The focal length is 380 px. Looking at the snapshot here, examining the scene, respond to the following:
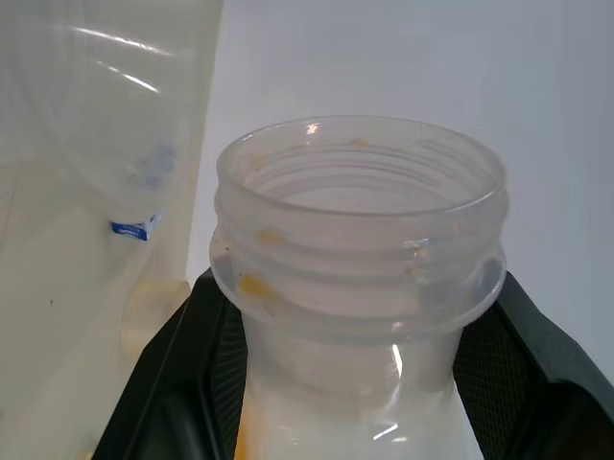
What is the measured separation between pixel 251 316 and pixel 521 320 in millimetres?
47

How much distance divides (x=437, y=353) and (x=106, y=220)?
349mm

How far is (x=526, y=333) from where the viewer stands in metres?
0.063

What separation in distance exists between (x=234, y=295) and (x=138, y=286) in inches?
16.23

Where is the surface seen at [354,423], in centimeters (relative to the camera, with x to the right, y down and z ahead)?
(1.1, 4.2, 8.1)

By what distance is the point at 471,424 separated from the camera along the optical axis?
73 mm

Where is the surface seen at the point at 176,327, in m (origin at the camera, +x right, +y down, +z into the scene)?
(-0.022, 0.017, 0.066)

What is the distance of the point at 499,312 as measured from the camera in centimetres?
6.8

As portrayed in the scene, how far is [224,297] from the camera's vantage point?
70 mm

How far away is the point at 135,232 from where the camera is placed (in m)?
0.366

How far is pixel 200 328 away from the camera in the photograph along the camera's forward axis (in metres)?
0.065

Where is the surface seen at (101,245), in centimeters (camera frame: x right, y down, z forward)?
(-18.5, 1.5, 34.7)

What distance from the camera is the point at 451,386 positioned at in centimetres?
8.2

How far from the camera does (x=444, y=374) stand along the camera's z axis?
3.09 inches

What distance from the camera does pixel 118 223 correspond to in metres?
0.361
